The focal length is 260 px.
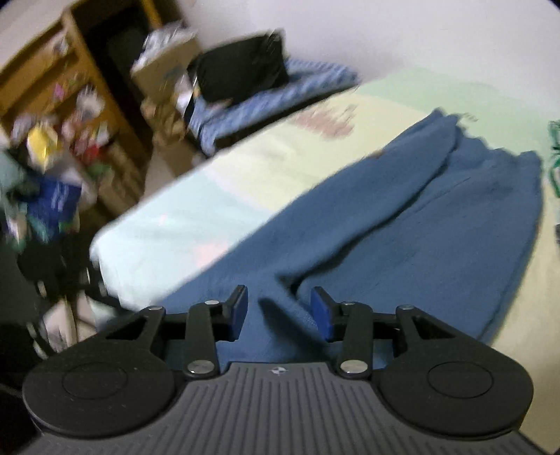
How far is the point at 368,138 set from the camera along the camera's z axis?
34.4 centimetres

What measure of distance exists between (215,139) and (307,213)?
14.63 inches

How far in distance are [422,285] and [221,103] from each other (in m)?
0.669

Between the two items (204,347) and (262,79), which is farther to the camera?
(262,79)

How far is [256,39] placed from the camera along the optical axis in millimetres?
519

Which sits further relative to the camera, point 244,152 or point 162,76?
point 162,76

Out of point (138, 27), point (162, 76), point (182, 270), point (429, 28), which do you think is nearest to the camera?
point (182, 270)

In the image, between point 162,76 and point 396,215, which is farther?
point 162,76

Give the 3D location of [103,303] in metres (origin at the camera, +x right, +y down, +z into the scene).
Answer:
(-0.171, 0.074, 0.204)

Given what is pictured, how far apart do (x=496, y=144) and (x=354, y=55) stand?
543mm

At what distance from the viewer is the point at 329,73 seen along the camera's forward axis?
0.605m

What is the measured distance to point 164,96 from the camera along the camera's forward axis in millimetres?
1100

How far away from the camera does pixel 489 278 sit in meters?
0.154

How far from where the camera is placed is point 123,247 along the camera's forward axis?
1.099 feet

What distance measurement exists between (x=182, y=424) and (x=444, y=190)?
28.1 cm

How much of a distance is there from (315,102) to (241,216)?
473 mm

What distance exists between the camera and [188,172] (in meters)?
1.417

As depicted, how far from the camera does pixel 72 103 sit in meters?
1.593

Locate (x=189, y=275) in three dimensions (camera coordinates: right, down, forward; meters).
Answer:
(-0.098, 0.052, 0.269)

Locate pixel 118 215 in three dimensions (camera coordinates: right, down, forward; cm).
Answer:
(-124.1, -9.0, 173.8)

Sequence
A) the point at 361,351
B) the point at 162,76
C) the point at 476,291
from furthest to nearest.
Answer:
1. the point at 162,76
2. the point at 476,291
3. the point at 361,351

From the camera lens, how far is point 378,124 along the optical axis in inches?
14.28

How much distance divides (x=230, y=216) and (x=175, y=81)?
1.144 metres
